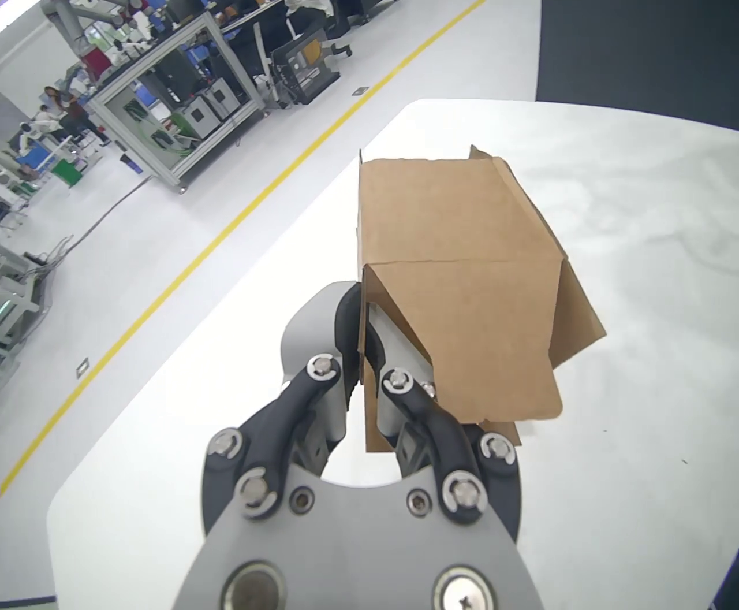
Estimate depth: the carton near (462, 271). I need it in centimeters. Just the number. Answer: 11
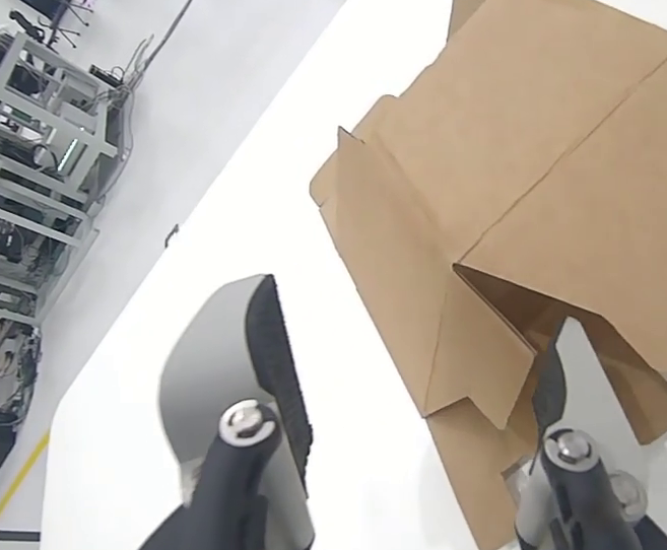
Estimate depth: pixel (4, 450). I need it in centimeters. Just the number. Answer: 325
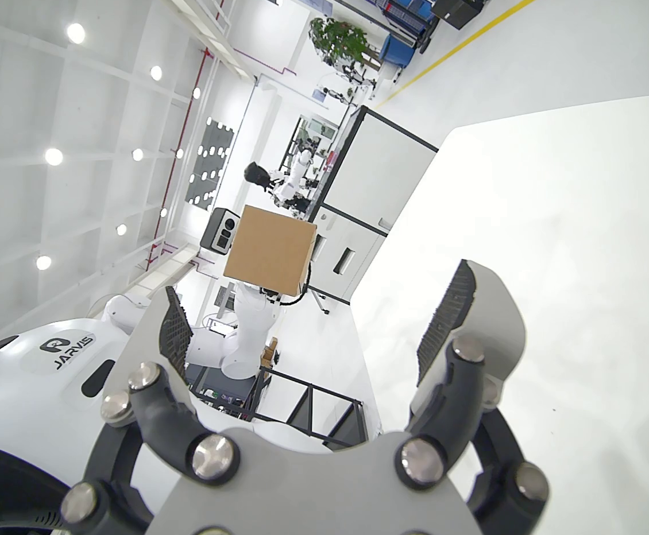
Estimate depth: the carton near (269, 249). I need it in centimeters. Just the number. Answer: 29
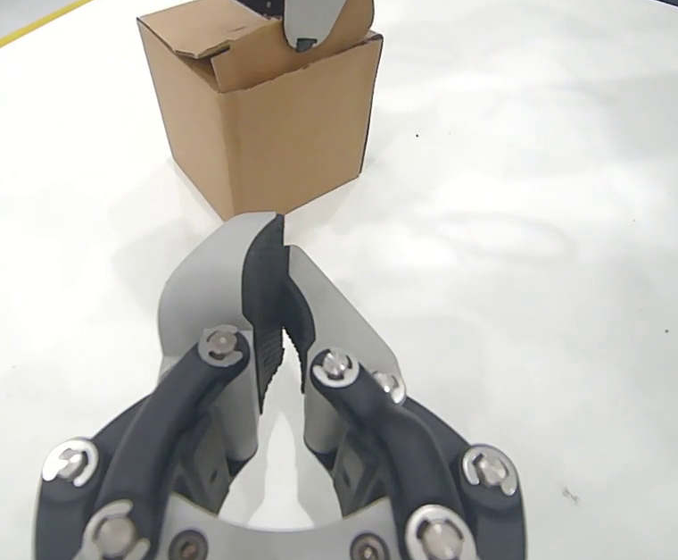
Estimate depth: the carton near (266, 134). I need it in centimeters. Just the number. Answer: 18
